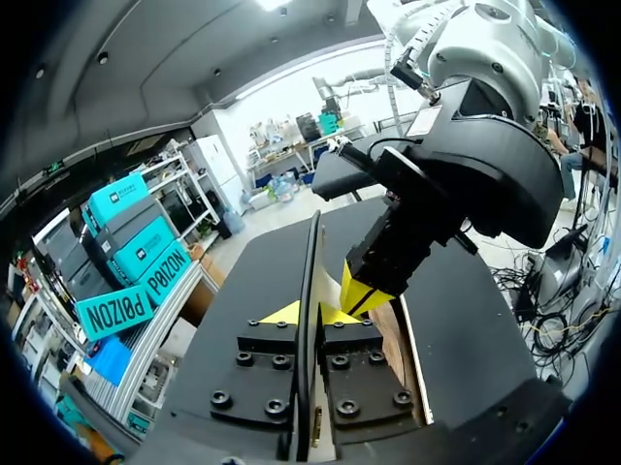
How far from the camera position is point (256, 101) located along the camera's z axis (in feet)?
14.613

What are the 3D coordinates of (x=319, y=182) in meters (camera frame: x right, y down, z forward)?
(0.055, -0.276, 1.158)

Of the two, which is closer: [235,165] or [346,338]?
[346,338]

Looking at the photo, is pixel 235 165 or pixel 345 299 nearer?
pixel 345 299

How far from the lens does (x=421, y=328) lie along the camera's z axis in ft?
0.846

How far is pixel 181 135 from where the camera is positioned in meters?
4.085

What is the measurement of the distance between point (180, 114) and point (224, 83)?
4.331 ft

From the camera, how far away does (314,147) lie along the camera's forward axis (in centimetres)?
447.2

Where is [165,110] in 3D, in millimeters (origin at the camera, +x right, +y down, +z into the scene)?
(-3141, -2603, 3052)

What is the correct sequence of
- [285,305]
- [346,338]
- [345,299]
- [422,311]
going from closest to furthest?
1. [346,338]
2. [345,299]
3. [422,311]
4. [285,305]

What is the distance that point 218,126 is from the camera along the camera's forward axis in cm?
429.9

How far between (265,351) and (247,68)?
553.5 centimetres

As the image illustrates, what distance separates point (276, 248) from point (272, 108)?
199.70 inches

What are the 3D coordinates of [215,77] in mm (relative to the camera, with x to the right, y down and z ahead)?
(-2329, -3801, 3611)

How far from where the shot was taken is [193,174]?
3.350 metres

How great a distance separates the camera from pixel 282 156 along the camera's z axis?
461.5cm

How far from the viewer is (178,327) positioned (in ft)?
3.114

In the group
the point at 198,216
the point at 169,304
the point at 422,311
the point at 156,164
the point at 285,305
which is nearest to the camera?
the point at 422,311

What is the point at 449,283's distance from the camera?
0.297 meters

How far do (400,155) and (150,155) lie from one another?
5.340 metres

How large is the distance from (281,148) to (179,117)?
2789 millimetres

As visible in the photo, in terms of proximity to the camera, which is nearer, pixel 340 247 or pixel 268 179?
pixel 340 247

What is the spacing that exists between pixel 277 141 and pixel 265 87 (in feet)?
5.129
